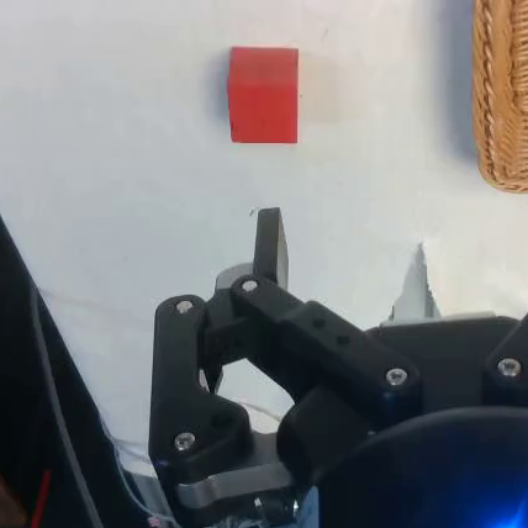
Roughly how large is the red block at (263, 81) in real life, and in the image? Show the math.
Real size ≈ 6.7 cm
Edges: (263, 48), (263, 142)
Size in the image = 142 - 48 = 94 px
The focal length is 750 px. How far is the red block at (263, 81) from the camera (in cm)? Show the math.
Distance from the camera = focal length · real size / size in the image = 750 · 6.7 / 94 = 53.5 cm
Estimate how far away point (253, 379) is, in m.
0.839
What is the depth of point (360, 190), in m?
0.646
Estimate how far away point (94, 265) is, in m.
0.713
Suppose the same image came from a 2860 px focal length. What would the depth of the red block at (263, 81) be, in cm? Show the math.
Distance from the camera = focal length · real size / size in the image = 2860 · 6.7 / 94 = 203.9 cm
